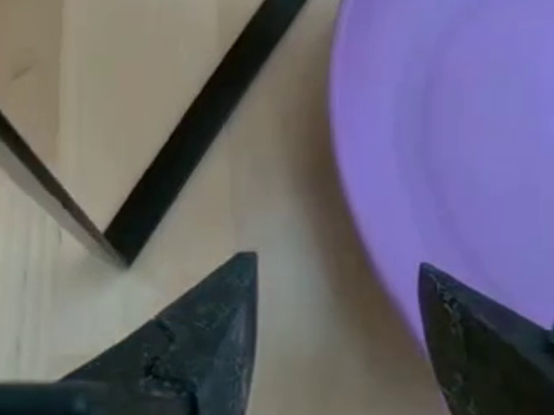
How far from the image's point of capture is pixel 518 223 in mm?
144

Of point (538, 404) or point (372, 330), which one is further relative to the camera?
point (372, 330)

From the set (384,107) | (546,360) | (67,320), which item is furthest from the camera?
(384,107)

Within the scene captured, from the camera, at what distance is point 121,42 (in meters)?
0.154

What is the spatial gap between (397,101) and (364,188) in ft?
0.111

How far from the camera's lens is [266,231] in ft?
0.459

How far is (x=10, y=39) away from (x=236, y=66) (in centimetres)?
6.5

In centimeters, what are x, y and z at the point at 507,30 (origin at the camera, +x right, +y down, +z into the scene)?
(7.1, -5.5, 16.4)

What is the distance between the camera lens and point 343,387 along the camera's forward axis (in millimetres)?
131

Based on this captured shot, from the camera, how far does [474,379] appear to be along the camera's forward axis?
0.082 meters

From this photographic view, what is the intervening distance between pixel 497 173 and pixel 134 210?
0.098 m

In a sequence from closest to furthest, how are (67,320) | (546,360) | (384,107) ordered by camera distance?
(546,360) → (67,320) → (384,107)

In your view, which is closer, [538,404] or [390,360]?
[538,404]

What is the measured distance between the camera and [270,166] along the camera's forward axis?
0.145 metres

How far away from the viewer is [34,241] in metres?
0.135

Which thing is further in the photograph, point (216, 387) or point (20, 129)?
point (20, 129)

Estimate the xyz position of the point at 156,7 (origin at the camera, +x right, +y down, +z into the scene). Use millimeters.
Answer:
(-36, -59, 158)

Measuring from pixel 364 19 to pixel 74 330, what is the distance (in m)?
0.109

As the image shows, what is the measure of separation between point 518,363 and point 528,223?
0.086 metres

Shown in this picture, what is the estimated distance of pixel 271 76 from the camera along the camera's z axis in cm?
15.3

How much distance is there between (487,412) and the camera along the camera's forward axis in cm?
7.8

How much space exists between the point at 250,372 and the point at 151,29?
0.346 ft

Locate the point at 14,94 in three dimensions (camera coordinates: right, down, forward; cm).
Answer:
(-7.2, -3.1, 14.7)
